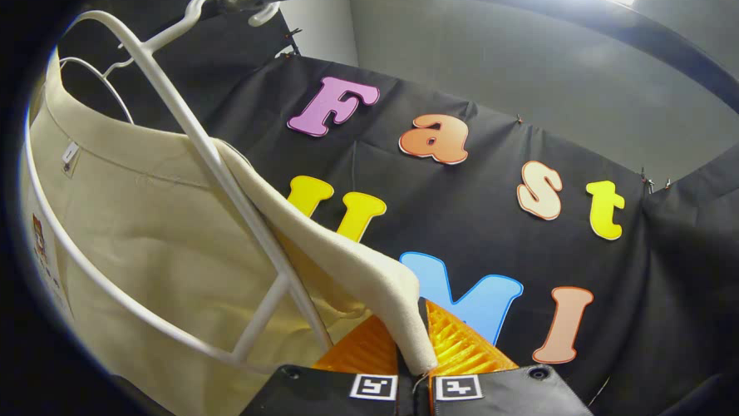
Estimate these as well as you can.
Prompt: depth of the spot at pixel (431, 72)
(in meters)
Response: The camera is 2.127 m from the spot at pixel (431, 72).

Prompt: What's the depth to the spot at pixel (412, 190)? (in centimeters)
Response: Roughly 72.2 cm.

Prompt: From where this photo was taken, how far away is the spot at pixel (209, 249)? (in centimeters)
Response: Roughly 16.6 cm from the viewpoint.

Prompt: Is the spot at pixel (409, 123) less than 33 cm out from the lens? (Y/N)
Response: N.

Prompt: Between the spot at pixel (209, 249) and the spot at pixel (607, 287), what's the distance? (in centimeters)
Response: I get 89.1 cm.

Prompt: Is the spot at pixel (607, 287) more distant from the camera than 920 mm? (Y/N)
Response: N.

